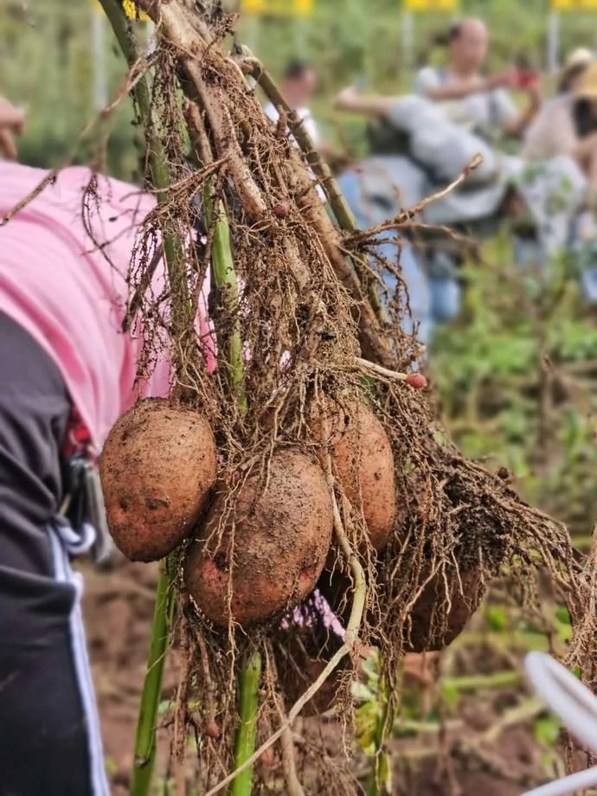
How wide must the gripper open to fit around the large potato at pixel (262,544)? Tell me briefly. About 6.0cm, judging by the image.
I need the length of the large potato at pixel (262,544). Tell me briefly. 8.8cm, roughly.
